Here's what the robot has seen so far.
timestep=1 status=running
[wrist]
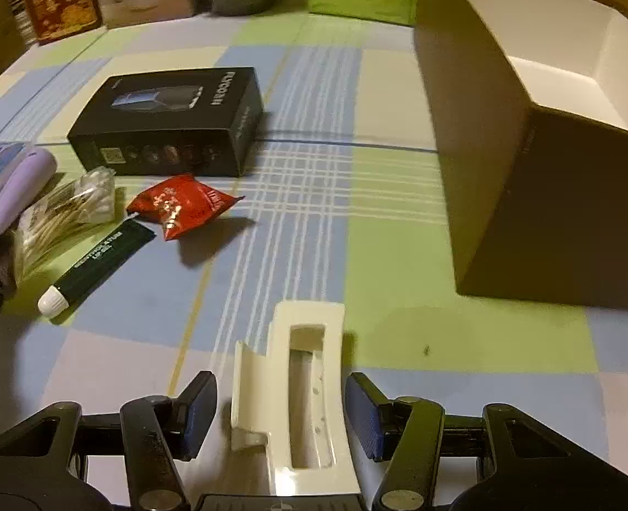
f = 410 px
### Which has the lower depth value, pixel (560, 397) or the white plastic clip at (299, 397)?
That would be the white plastic clip at (299, 397).

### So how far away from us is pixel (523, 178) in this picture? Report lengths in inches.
Roughly 5.8 inches.

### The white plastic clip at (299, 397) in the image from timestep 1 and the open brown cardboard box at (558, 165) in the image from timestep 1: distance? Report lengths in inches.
Straight line: 5.3 inches.

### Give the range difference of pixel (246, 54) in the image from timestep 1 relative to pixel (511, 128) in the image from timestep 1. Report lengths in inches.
Looks like 10.0 inches.

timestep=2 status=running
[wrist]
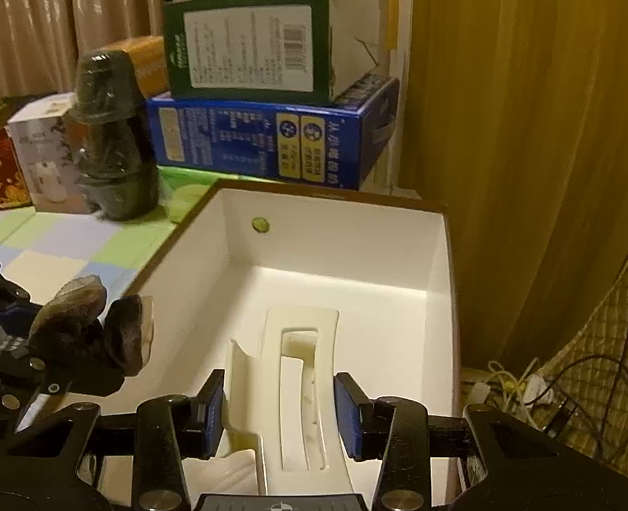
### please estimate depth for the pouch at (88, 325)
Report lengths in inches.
6.3 inches from the camera.

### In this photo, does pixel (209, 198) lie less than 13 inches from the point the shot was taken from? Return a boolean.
false

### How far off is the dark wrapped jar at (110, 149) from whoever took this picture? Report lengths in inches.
It's about 20.5 inches away.

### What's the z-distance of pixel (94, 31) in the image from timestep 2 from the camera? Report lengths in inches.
It's roughly 52.0 inches from the lens.

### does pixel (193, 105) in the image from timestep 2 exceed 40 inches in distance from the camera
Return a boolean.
false

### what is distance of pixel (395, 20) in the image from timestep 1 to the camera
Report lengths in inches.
17.7 inches or so.

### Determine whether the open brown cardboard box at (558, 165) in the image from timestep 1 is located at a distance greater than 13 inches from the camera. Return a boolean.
false

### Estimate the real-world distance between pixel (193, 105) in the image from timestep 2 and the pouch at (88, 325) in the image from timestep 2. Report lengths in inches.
It comes to 14.5 inches.

